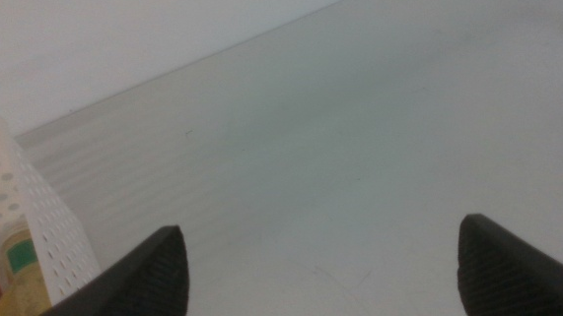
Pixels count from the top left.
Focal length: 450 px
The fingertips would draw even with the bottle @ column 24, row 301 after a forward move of 16 centimeters.
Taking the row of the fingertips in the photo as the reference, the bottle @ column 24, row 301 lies below it.
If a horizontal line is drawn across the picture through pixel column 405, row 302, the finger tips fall above it.
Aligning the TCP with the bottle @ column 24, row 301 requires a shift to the left.
